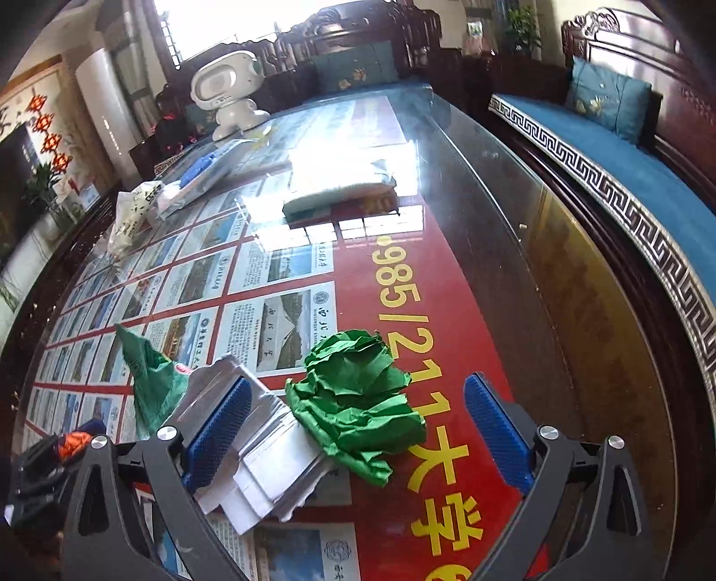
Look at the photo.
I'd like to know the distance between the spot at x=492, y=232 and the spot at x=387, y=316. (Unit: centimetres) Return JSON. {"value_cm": 12.2}
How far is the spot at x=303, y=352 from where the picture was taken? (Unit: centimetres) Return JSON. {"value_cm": 17.3}
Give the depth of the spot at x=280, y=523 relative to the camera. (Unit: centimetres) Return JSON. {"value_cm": 10.7}
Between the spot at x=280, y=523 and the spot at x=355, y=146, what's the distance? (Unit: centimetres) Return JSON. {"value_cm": 46.1}
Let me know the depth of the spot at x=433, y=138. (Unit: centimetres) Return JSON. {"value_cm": 36.5}
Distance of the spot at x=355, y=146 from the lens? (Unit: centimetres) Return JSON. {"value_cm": 38.8}
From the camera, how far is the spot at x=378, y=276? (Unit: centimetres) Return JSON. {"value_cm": 20.2}
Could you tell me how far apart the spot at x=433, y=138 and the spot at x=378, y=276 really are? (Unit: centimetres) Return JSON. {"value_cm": 30.6}
